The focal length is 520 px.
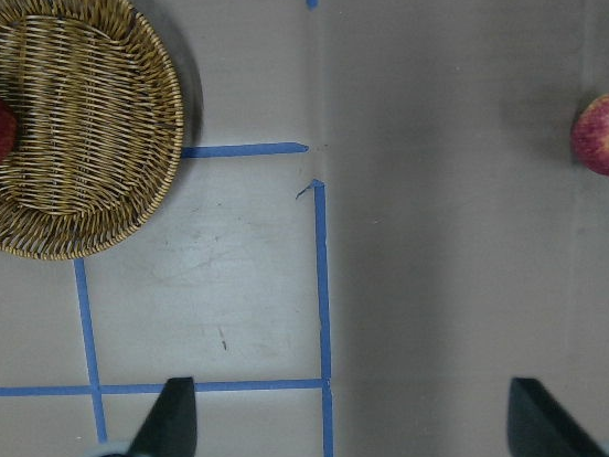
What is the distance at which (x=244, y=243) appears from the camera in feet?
1.62

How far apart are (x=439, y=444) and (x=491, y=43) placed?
396 millimetres

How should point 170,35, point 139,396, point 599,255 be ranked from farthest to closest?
point 139,396 > point 599,255 > point 170,35

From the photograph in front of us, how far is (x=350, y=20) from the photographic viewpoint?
443mm

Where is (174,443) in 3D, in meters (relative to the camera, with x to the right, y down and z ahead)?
(-0.030, 0.050, 0.120)

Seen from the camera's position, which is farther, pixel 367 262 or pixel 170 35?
pixel 367 262

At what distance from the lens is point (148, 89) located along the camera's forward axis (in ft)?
1.50

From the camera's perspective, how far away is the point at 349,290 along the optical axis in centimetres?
50.1

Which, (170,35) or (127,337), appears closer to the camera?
(170,35)

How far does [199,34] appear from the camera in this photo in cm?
44.9

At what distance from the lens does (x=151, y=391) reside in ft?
1.74

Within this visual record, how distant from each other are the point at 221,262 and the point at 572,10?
38.3 centimetres

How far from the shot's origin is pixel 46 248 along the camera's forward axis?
468mm

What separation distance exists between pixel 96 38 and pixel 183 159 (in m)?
0.13

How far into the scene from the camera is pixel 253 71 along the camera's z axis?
455 mm

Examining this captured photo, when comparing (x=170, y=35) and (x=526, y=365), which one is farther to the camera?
(x=526, y=365)

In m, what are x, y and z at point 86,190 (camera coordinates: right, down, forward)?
(-0.204, -0.036, 0.481)

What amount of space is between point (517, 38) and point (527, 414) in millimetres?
401

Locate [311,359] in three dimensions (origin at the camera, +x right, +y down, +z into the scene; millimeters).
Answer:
(7, 131, 518)

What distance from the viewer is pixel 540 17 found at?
17.22 inches

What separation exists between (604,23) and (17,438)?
0.70 m

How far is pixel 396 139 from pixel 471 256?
0.13 metres

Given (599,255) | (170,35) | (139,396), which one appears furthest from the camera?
(139,396)
